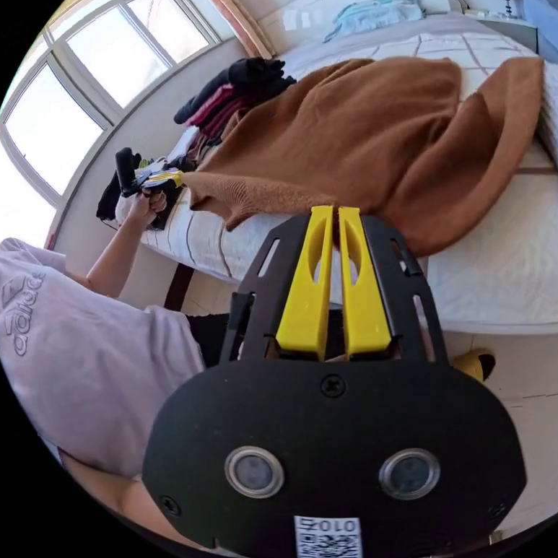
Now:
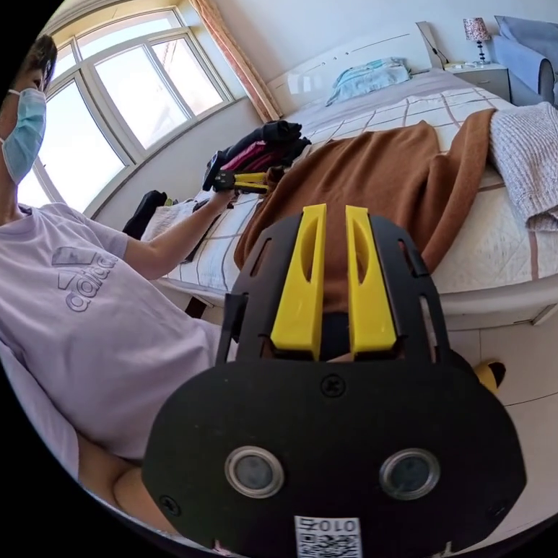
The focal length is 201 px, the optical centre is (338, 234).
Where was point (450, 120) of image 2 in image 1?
[474, 64]
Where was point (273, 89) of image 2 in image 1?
[264, 27]
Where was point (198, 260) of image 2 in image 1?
[169, 228]
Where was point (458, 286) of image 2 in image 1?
[463, 315]
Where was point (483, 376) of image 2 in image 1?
[473, 368]
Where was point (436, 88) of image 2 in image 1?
[455, 29]
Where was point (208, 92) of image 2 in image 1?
[192, 37]
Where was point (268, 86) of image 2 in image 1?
[259, 24]
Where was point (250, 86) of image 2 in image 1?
[238, 26]
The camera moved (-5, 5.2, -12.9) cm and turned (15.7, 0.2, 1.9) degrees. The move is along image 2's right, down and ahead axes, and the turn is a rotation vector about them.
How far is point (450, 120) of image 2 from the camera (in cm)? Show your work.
In image 1: (474, 64)
Lens distortion: too large to triangulate
Depth by eye ~ 58.2 cm
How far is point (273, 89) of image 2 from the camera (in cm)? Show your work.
In image 1: (264, 27)
Lens distortion: too large to triangulate
Depth by eye ~ 209.9 cm
